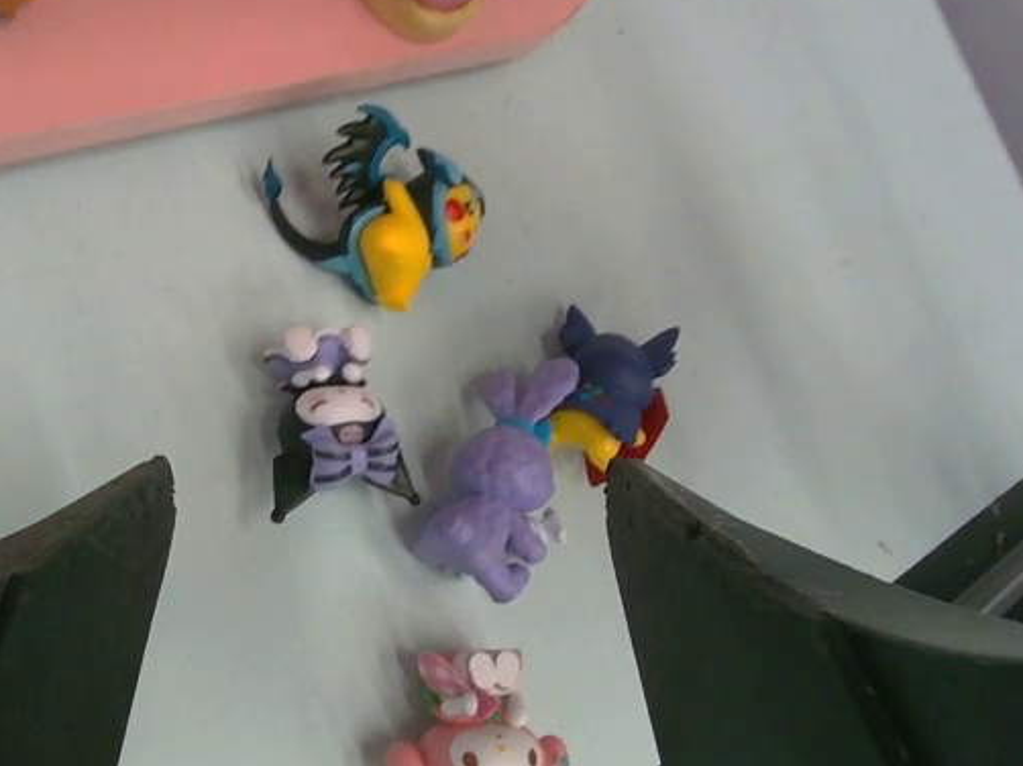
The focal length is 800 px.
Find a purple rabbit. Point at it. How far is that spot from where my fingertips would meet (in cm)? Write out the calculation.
Where the fingertips would meet: at (383, 478), depth ≈ 14.9 cm
Purple rabbit: at (483, 538), depth ≈ 25.7 cm
Forward = object depth − fingertip depth = 25.7 − 14.9 = 10.8 cm
Right of the fingertips ≈ 3.1 cm
Down from the fingertips ≈ 3.2 cm
Total distance = √(forward² + right² + down²) = √(10.8² + 3.1² + 3.2²) = 11.7 cm
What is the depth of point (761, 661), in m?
0.086
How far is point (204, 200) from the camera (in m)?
0.281
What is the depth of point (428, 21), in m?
0.299
